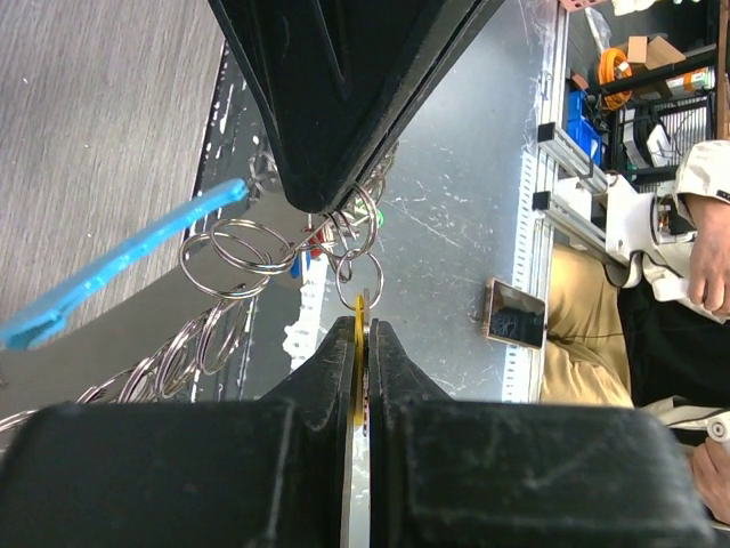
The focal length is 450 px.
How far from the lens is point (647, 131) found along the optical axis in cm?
327.9

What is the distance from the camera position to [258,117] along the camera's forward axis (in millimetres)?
361

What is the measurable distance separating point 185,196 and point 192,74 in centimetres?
9.0

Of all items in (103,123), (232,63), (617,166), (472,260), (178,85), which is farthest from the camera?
(617,166)

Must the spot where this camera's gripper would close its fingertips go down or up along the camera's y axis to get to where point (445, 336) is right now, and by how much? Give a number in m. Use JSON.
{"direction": "down", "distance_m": 0.054}

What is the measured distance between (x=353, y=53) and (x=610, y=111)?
3794 millimetres

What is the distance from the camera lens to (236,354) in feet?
1.130

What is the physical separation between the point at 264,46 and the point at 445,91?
483 mm

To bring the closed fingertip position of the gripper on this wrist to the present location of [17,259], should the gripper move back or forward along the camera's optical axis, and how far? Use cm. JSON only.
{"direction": "forward", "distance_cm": 10.3}

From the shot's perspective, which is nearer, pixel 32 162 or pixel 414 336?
pixel 32 162

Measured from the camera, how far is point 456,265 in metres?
0.547

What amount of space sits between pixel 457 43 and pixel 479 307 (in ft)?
1.671

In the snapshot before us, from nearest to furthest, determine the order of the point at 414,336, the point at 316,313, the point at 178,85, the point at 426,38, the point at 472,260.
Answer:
the point at 426,38
the point at 178,85
the point at 316,313
the point at 414,336
the point at 472,260

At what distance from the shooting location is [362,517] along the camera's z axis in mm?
429

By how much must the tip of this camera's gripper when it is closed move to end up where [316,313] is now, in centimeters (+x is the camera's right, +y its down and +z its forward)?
(-4.1, 1.6, 24.8)

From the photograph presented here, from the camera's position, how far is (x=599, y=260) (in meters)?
0.910

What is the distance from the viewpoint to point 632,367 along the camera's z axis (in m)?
0.935

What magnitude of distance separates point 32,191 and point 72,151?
0.110 ft

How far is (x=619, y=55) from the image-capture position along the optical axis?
3151mm

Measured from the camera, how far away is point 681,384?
2.892 feet

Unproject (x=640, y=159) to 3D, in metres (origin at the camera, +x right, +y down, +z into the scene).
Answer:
(2.063, -0.873, 3.321)

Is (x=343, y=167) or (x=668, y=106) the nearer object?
(x=343, y=167)

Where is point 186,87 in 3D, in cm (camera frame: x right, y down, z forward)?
(-12.9, -13.6, 32.1)

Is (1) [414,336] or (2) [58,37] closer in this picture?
(2) [58,37]

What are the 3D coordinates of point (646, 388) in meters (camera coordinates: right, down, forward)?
(0.590, 0.237, 0.931)

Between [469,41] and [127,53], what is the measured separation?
0.282 m

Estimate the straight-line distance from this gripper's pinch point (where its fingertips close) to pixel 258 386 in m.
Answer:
0.232
